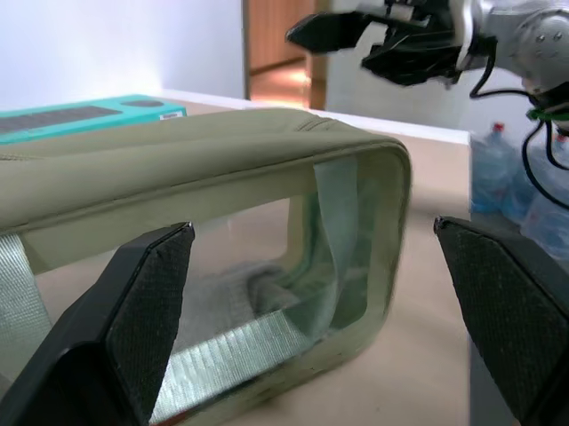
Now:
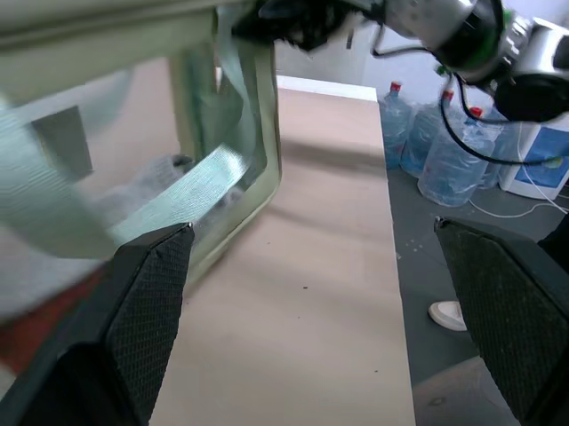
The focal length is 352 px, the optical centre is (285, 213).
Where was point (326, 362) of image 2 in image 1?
[396, 376]
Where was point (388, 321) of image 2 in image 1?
[459, 352]
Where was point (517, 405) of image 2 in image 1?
on the gripper
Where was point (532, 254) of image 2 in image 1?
on the gripper
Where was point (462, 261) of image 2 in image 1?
on the gripper
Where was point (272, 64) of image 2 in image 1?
moved
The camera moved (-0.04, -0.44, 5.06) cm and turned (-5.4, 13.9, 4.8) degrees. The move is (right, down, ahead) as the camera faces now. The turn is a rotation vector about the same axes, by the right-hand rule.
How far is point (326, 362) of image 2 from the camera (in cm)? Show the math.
Same point in image 1: (396, 376)
Lens distortion: small
Without the rotation = (396, 376) rotated by (5.4, -13.9, -4.8) degrees = (316, 325)
Parallax in y = 325 - 362 = -37 px
Pixels from centre = 325 - 213 = 112 px
Depth = (focal length * move down - pixels from centre * move ahead) / parallax = (352 * (-0.44) - 112 * 5.06) / (-37) = (-154.88 - 566.72) / (-37) = -721.6 / (-37) = 19.5 cm
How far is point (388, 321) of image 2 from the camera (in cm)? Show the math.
Same point in image 1: (459, 352)
Lens distortion: small
Without the rotation = (459, 352) rotated by (5.4, -13.9, -4.8) degrees = (367, 295)
Parallax in y = 295 - 321 = -26 px
Pixels from centre = 295 - 213 = 82 px
Depth = (focal length * move down - pixels from centre * move ahead) / parallax = (352 * (-0.44) - 82 * 5.06) / (-26) = (-154.88 - 414.92) / (-26) = -569.8 / (-26) = 21.9 cm
